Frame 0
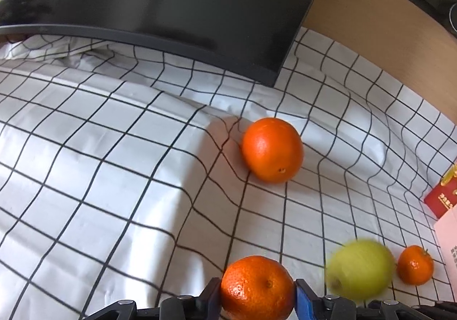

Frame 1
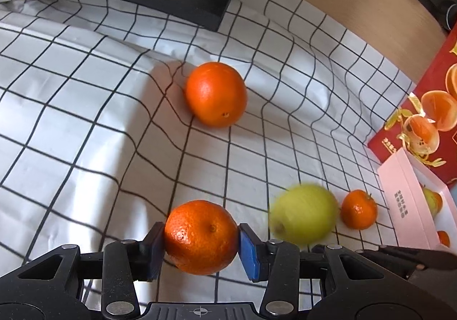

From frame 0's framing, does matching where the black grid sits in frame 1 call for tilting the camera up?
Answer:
No
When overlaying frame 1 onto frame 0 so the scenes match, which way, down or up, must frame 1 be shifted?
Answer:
Down
